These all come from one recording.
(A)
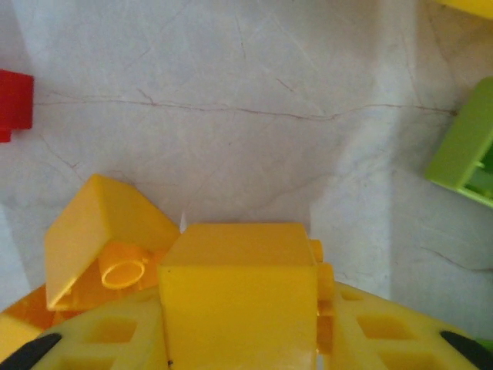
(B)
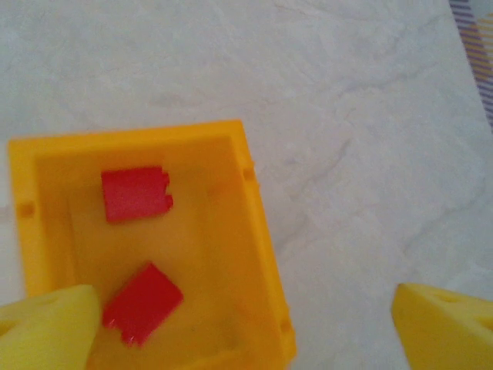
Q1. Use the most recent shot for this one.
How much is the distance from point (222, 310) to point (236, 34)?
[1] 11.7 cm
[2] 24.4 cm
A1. 2

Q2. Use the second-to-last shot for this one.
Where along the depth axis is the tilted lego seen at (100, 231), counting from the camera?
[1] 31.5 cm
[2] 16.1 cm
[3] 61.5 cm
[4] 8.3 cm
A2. 4

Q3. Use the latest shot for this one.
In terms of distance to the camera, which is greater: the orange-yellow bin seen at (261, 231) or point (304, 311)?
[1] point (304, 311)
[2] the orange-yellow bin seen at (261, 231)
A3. 1

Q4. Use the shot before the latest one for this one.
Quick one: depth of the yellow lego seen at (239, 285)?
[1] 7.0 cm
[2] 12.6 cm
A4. 1

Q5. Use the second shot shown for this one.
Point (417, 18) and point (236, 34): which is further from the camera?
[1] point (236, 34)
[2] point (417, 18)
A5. 2

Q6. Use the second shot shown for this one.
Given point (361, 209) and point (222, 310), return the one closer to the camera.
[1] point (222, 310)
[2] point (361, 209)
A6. 1

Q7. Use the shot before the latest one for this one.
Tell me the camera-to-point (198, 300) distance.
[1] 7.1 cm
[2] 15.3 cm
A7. 1

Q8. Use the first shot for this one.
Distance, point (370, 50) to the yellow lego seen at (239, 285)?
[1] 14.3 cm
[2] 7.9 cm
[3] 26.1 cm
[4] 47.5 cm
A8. 2

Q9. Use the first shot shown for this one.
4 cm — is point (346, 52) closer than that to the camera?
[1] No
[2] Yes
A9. 1

